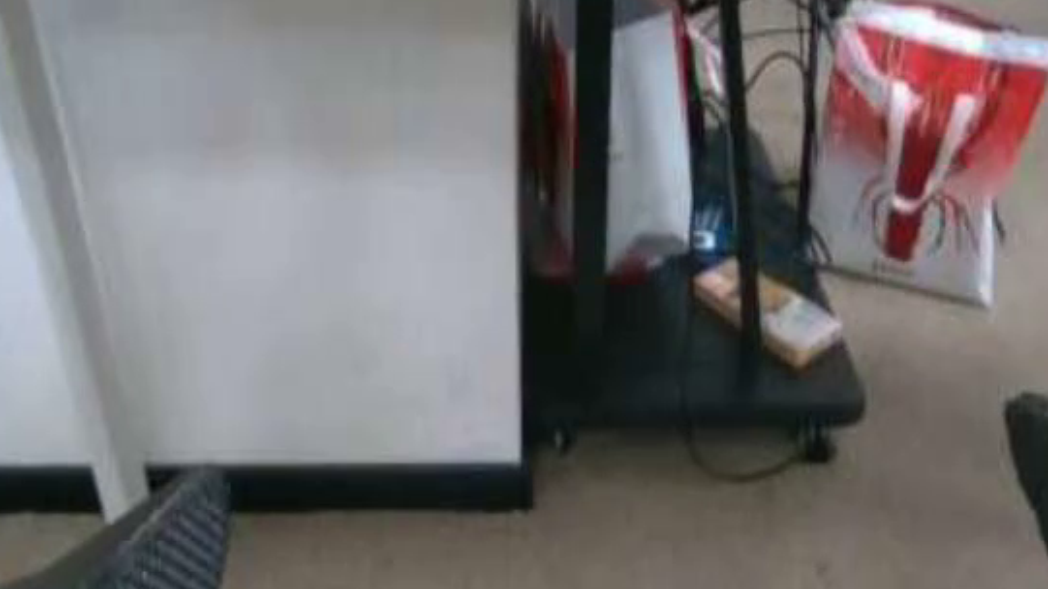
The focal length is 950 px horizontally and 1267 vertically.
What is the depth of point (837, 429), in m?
1.18
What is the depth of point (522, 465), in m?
1.05
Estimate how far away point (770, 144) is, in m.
1.68
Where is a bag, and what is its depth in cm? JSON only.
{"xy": [936, 92], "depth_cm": 128.7}
